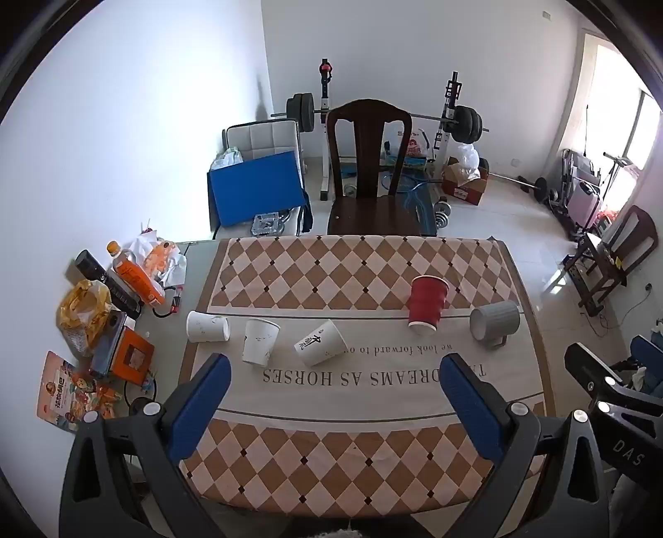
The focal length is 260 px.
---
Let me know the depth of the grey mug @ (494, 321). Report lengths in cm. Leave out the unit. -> 47.4
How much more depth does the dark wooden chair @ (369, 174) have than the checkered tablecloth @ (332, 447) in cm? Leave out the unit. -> 85.1
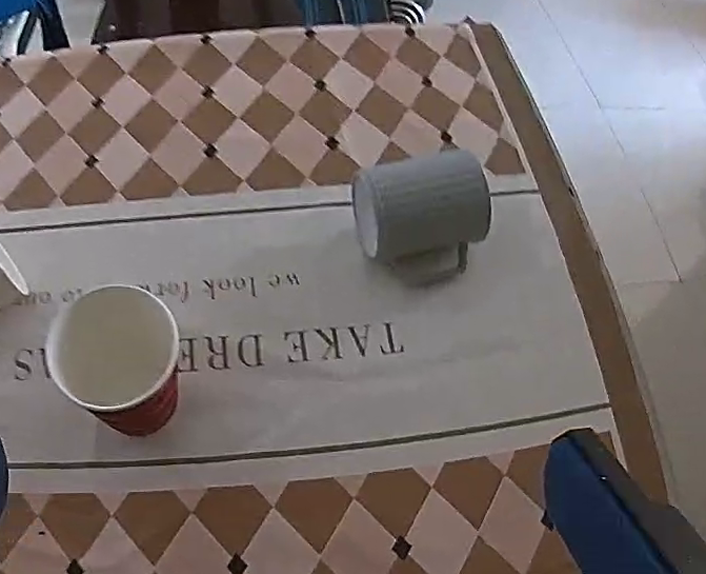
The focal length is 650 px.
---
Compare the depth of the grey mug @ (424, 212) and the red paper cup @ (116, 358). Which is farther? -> grey mug
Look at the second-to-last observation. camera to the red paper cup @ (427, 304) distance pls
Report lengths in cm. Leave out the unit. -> 51.8
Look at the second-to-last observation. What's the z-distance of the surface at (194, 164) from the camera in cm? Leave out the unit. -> 92.5
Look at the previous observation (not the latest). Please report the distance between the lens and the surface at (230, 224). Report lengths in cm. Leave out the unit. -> 118.6
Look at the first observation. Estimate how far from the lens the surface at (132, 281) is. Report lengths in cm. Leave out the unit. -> 49.2
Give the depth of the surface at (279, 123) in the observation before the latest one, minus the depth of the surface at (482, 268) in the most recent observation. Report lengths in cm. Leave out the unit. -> 52.3
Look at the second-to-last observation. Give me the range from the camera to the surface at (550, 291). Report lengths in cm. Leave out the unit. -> 143.8
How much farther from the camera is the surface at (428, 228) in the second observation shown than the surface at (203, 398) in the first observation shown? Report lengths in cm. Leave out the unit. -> 45.7
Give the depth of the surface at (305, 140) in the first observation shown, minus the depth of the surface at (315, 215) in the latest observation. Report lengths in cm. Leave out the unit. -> 153.5
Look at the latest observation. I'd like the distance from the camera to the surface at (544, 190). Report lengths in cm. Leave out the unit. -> 65.5
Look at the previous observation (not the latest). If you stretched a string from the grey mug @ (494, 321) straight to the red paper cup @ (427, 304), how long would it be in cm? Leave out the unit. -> 16.3
